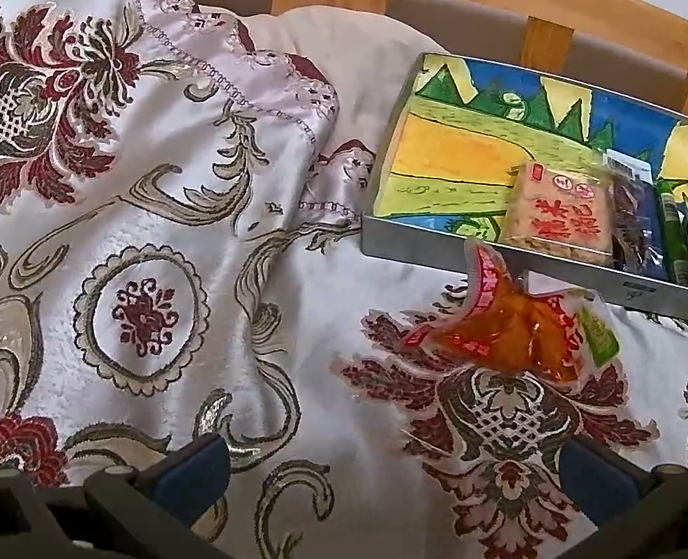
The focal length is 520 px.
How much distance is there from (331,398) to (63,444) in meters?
0.122

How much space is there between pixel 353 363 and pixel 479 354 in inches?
2.59

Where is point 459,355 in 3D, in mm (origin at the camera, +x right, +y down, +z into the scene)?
(60, 40, 263)

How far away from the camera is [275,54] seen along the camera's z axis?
39.7 centimetres

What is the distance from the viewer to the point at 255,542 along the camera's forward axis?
0.580 ft

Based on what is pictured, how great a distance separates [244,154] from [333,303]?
12.0cm

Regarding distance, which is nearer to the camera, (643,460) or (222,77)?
(643,460)

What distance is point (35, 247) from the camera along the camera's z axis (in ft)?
0.785

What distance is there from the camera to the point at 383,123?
0.441 m

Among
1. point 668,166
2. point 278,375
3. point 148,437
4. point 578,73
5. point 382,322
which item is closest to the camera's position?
point 148,437

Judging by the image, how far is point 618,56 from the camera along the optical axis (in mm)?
447

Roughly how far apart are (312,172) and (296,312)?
0.499 feet

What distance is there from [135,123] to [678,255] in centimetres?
40.7

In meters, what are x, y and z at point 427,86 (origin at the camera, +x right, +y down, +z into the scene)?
(0.077, -0.187, 0.472)

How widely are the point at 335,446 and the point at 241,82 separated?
28.9 centimetres

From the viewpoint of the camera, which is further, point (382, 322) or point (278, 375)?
point (382, 322)

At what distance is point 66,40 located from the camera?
303mm

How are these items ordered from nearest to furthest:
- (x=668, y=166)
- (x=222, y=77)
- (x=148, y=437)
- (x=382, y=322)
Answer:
(x=148, y=437)
(x=382, y=322)
(x=222, y=77)
(x=668, y=166)

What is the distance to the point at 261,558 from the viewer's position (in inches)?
6.77

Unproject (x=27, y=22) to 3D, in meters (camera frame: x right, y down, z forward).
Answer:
(-0.233, -0.188, 0.290)

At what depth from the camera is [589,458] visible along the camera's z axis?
0.370ft

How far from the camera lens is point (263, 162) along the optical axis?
329 mm

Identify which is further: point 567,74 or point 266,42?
point 567,74
